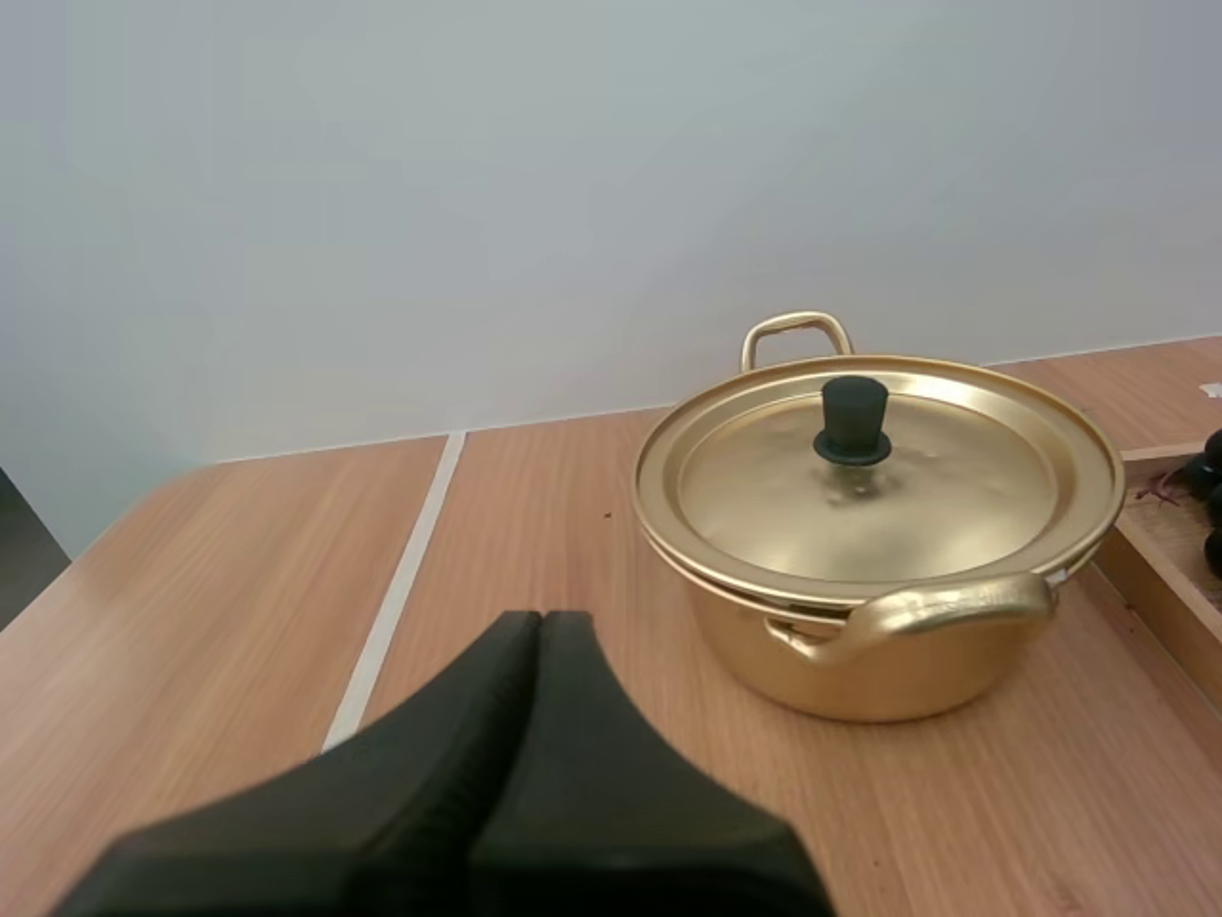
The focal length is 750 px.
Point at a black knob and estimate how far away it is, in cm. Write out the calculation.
Pixel: (850, 438)
Opposite edges: (852, 377), (852, 465)
Apparent size = 465 - 377 = 88 px
True size ≈ 3.1 cm
Distance from the camera = focal length · true size / apparent size = 750 · 3.1 / 88 = 26.4 cm
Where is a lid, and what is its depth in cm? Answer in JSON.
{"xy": [833, 482], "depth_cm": 25.9}
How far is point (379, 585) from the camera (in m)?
0.37
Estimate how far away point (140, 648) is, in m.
0.36
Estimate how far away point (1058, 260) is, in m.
0.44
